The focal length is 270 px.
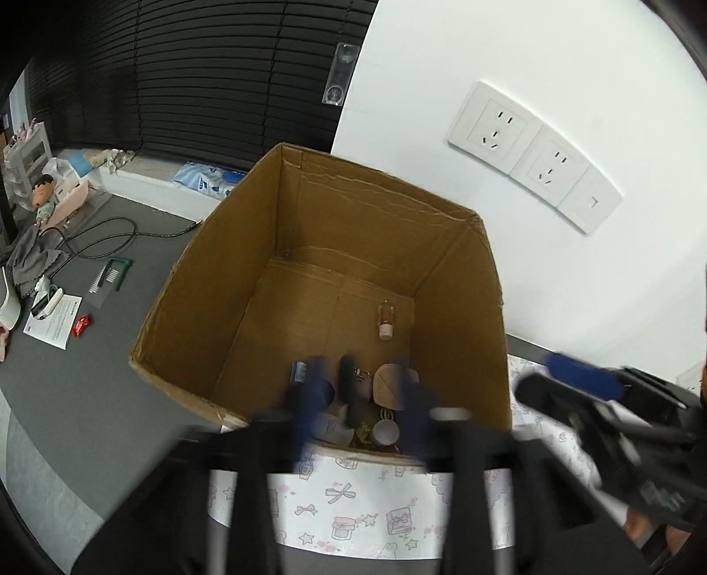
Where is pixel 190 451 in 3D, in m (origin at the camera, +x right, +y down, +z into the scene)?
(-0.049, 0.046, 0.061)

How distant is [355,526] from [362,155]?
445 mm

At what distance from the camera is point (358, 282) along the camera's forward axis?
0.387 meters

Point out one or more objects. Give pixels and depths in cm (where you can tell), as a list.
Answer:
- patterned white mat [353, 500]: 26.7 cm
- pink cap [386, 332]
- open cardboard box [309, 247]: 35.5 cm

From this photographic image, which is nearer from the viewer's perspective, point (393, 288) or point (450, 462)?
point (450, 462)

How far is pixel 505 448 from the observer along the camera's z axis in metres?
0.063

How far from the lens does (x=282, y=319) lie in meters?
0.320

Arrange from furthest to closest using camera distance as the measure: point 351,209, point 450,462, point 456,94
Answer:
point 351,209 → point 456,94 → point 450,462

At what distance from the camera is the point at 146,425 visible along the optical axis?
23.8 centimetres

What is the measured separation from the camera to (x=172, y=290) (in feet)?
0.482

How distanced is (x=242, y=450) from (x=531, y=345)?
548mm

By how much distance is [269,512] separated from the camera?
4.5 cm

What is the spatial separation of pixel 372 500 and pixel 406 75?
480 millimetres

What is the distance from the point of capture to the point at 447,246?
32.0 centimetres

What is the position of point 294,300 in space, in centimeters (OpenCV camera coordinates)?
(-7.5, 0.5, 34.0)

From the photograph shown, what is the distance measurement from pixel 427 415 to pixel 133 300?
1.375ft

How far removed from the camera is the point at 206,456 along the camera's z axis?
0.061m

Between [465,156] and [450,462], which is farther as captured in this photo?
[465,156]
